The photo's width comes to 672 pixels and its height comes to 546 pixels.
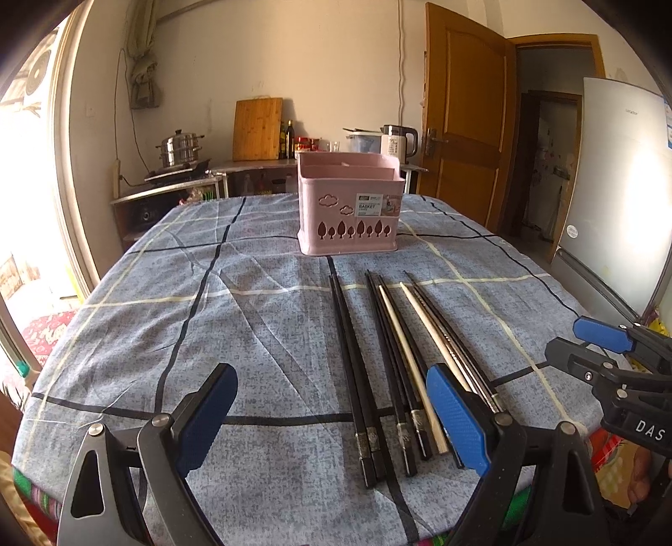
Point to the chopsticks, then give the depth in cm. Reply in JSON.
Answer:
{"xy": [392, 370], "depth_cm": 19.4}

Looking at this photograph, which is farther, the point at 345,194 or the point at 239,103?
the point at 239,103

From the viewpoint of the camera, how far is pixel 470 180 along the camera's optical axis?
1.438m

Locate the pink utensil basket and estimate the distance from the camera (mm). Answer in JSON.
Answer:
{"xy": [349, 206], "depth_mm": 332}

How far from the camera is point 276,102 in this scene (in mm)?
1268

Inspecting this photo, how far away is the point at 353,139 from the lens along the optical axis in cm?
137.4

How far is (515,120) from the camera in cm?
118.2

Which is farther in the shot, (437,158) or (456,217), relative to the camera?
(437,158)

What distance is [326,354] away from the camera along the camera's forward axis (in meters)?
0.210

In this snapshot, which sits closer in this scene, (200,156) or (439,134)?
(439,134)

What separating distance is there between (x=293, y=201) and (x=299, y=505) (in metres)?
0.584

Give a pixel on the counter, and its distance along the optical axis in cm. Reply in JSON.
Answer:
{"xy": [235, 319], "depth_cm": 23.8}

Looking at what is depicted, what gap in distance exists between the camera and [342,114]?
141.2 cm

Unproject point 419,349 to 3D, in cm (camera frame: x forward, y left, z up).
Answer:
(21.3, -7.5, -4.8)

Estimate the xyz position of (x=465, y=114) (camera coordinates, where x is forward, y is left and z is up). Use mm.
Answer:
(1165, -833, 1126)

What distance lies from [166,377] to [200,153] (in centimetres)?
175.1

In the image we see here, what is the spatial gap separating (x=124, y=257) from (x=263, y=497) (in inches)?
18.12

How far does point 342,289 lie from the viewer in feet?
0.953

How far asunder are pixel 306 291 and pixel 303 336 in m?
0.066

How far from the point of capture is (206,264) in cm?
32.5
